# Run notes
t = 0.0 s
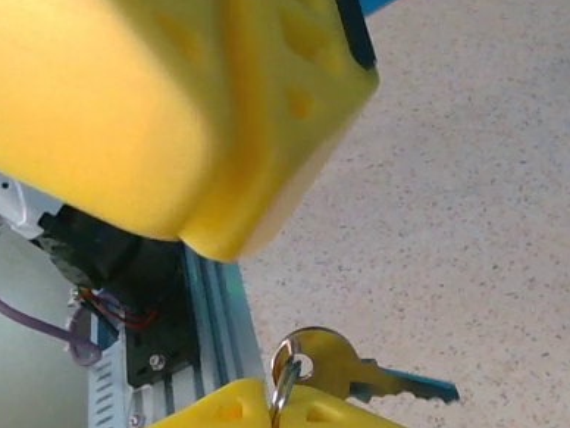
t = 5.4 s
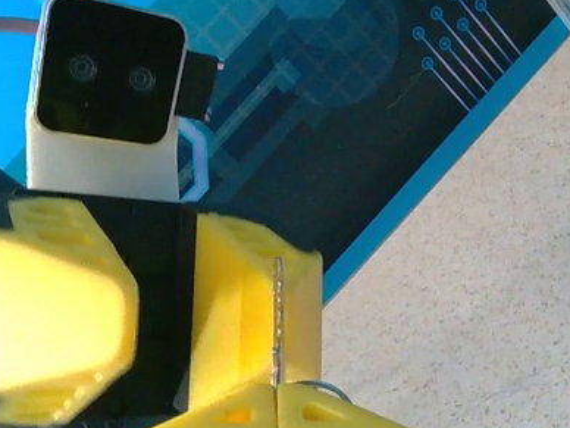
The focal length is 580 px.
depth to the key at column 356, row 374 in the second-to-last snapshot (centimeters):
10.5
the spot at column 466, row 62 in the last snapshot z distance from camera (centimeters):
81.2
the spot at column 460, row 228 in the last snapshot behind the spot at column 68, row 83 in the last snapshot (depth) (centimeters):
47.3
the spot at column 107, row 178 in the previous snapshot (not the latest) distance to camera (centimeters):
5.7
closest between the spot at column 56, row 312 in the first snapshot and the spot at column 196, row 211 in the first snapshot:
spot at column 196, row 211 in the first snapshot
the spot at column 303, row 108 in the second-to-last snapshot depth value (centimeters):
7.0
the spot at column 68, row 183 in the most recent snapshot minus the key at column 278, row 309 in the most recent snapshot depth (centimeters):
6.6
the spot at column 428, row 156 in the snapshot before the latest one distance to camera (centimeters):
51.1
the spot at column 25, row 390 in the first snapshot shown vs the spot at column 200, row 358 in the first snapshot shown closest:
spot at column 200, row 358 in the first snapshot shown
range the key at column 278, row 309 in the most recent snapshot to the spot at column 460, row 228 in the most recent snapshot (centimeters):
56.6
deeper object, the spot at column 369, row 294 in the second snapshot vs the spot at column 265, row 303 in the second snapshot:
spot at column 369, row 294 in the second snapshot
